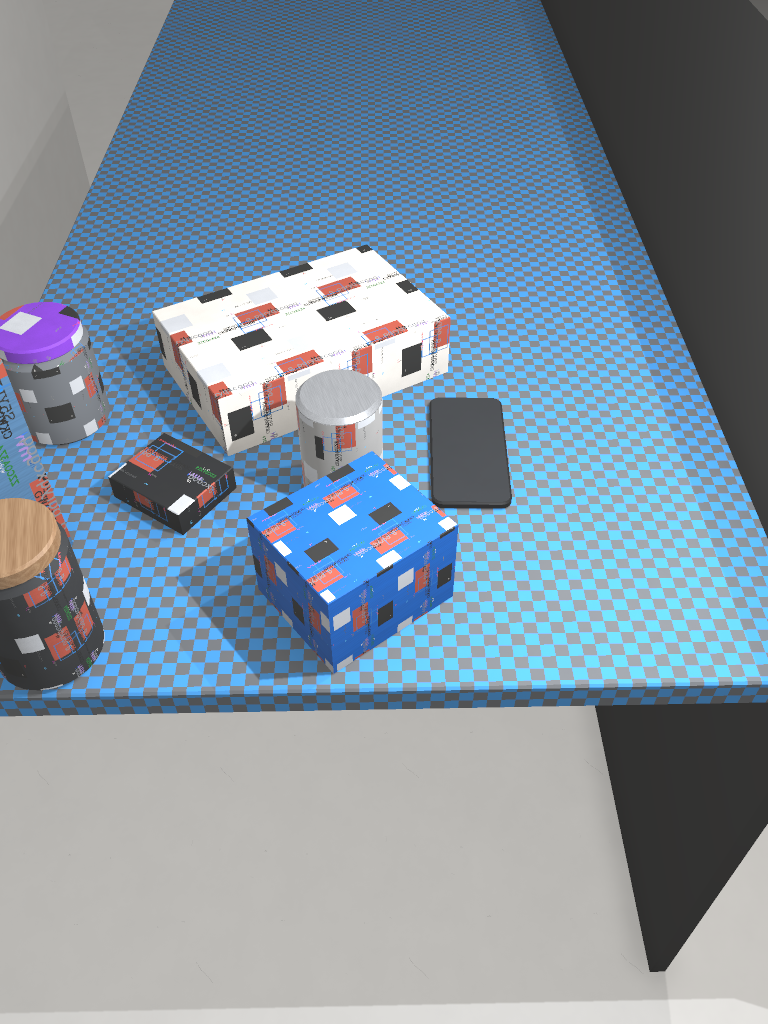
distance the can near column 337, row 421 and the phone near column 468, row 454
About 16.9 centimetres.
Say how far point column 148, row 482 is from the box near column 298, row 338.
About 20.8 centimetres.
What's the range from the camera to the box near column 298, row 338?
About 87.9 centimetres.
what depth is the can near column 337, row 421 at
About 73.3 centimetres.
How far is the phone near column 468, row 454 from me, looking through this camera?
About 85.2 centimetres.
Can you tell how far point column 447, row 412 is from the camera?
About 89.5 centimetres.
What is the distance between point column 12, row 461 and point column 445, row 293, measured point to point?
About 56.0 centimetres.
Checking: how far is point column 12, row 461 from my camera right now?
About 69.3 centimetres.
